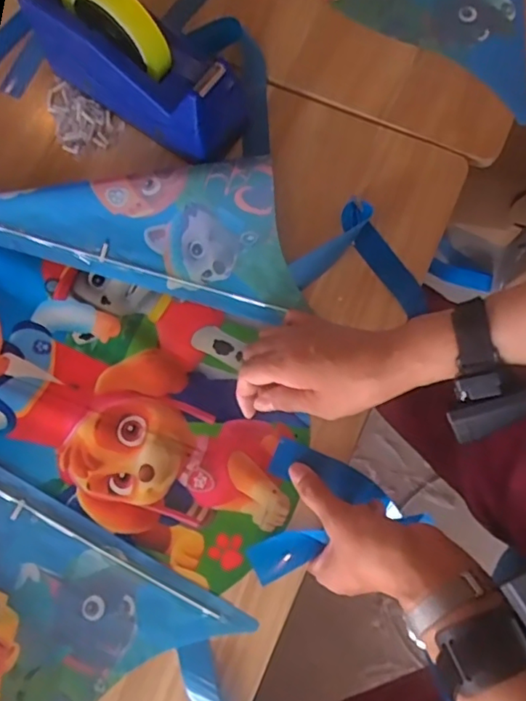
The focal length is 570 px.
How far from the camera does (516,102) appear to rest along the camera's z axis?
0.562 metres

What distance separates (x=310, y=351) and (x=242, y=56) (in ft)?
1.131

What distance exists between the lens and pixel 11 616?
47.5 cm

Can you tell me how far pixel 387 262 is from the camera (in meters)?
0.525

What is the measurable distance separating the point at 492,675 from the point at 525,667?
1.9cm

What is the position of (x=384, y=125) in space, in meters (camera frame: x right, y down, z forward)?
(0.122, -0.226, 0.567)

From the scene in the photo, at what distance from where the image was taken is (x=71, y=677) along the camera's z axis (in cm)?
46.2

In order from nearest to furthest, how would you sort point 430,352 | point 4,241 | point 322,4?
point 430,352, point 4,241, point 322,4

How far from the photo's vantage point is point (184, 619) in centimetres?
47.1

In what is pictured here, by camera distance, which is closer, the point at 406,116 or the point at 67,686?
the point at 67,686

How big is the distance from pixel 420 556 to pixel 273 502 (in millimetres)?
137

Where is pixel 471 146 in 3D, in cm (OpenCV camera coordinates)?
(20.3, -19.8, 55.1)

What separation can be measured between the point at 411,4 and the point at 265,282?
0.345m

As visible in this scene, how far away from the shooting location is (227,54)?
586 mm

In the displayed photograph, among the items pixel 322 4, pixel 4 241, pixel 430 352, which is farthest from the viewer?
pixel 322 4

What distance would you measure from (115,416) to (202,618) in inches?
7.19

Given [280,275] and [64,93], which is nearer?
[280,275]

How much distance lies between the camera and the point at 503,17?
589 mm

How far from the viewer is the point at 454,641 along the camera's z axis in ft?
1.162

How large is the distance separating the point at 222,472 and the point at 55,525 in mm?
148

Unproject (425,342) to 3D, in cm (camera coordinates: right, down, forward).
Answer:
(11.6, -0.6, 40.6)

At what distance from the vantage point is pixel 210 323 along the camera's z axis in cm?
52.5

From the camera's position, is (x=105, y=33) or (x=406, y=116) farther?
(x=406, y=116)
